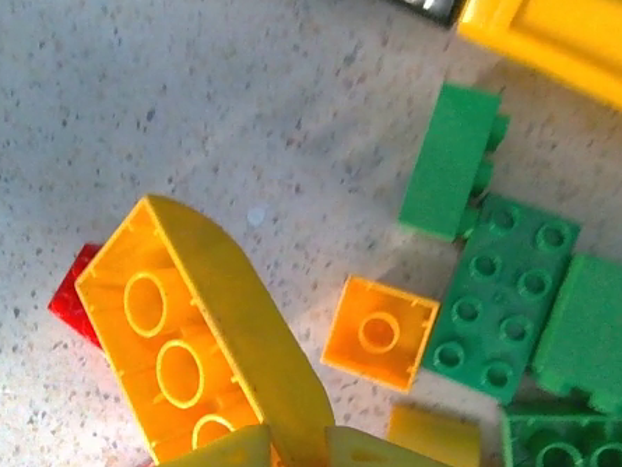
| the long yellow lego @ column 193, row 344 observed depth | 10 cm. |
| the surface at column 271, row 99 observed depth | 22 cm. |
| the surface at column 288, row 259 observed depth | 21 cm. |
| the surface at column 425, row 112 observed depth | 21 cm. |
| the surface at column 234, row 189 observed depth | 22 cm. |
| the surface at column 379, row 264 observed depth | 21 cm. |
